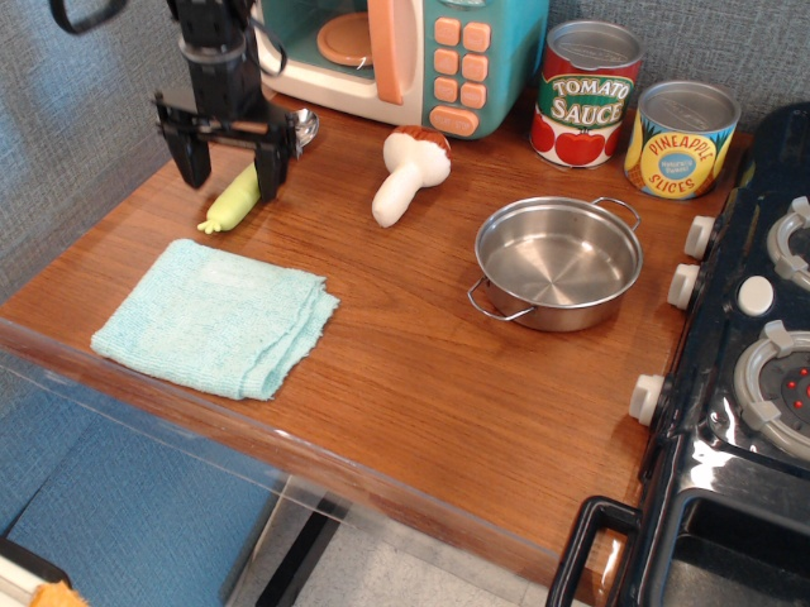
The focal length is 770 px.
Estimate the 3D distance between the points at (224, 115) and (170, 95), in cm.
4.9
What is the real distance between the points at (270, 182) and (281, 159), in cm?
1.8
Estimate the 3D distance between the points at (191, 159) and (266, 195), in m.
0.058
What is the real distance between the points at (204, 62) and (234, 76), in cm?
2.4
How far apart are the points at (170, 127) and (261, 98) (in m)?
0.065
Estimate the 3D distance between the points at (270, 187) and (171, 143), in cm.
7.3
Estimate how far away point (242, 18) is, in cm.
46.7
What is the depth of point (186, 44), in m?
0.474
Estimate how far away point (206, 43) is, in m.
0.471
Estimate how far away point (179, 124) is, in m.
0.524
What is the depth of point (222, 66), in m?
0.480
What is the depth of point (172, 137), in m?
0.525
